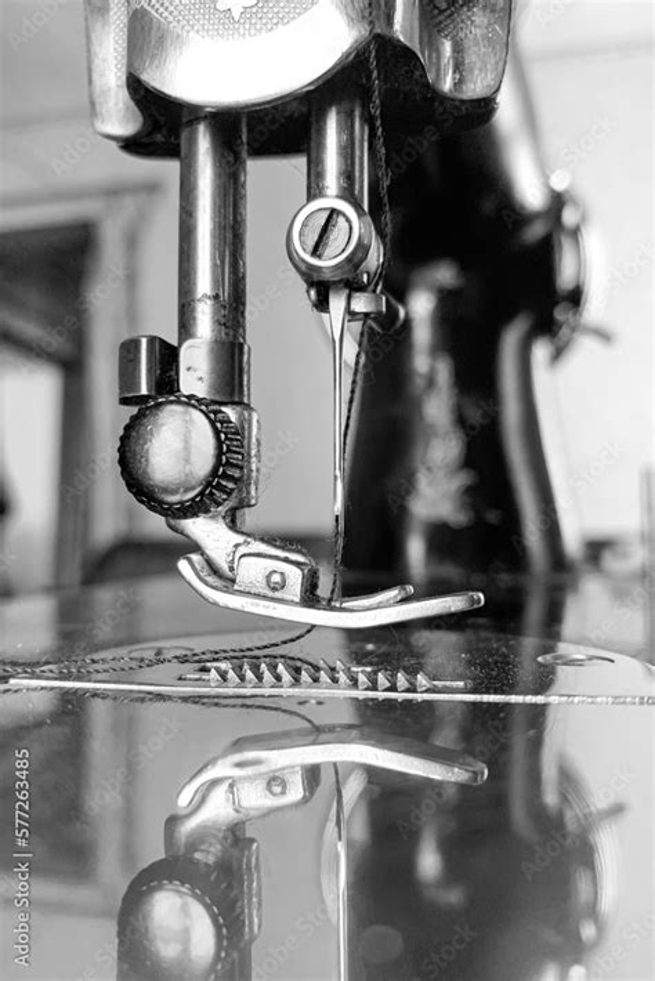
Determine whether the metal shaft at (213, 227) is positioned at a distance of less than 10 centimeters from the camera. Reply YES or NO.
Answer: NO
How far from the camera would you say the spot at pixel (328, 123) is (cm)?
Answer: About 16.6 centimeters
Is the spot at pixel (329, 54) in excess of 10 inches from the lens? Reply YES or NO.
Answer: NO
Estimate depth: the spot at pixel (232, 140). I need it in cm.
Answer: About 17.1 centimeters
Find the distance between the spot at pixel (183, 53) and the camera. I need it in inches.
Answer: About 6.4 inches
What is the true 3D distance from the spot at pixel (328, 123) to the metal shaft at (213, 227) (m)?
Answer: About 0.017 meters
